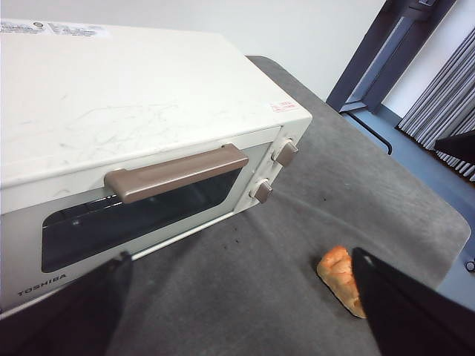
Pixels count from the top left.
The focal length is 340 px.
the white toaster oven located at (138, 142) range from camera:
27.0 centimeters
